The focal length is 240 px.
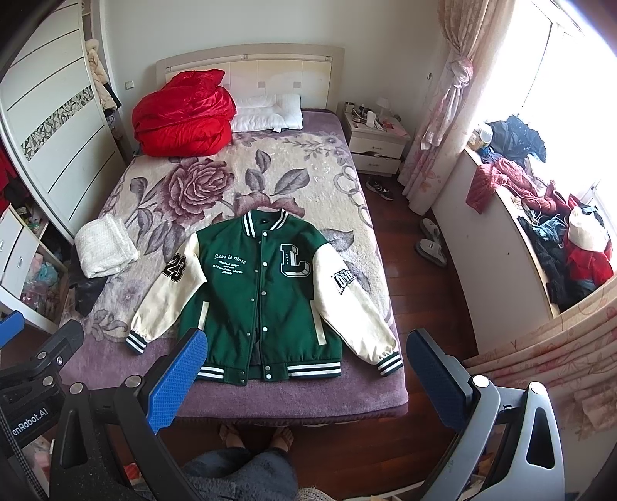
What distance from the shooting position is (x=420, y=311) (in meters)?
1.39

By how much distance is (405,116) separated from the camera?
1.82m

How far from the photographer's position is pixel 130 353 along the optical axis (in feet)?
2.20

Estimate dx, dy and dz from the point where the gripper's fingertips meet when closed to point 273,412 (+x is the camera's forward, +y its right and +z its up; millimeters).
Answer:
(522, -111, -451)

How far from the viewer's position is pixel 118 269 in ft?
2.67

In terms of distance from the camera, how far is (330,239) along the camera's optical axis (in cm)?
103.7

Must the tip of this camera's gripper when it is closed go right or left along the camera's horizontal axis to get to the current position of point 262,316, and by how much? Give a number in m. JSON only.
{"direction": "left", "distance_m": 0.158}

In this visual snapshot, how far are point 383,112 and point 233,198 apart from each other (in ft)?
5.27

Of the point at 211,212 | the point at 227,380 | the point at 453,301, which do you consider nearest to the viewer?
the point at 227,380

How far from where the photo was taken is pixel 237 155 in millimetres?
1283

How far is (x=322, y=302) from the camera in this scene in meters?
0.84

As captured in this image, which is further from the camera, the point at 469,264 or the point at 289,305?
the point at 469,264

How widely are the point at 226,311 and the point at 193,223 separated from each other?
490 mm

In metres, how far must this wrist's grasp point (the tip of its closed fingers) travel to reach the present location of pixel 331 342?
0.69

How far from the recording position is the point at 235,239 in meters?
0.97

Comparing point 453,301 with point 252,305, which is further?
point 453,301

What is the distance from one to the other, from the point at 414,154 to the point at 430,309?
125.0 cm

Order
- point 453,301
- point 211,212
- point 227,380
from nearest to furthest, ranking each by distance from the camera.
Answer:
point 227,380, point 211,212, point 453,301

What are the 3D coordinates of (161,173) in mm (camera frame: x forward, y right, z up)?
(1179, -898, 550)

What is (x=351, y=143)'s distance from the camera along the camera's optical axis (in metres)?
1.75

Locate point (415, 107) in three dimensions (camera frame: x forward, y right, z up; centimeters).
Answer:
(172.9, 104.2, 148.9)

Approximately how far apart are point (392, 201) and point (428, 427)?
1.75 m

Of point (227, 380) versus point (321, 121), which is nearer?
point (227, 380)

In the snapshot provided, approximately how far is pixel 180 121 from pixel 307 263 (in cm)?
117.4

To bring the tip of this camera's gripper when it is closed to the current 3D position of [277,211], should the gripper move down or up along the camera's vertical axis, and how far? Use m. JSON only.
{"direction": "up", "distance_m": 0.271}

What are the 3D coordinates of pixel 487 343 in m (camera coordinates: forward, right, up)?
(1.112, 1.142, -0.512)

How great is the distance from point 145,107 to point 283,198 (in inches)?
45.79
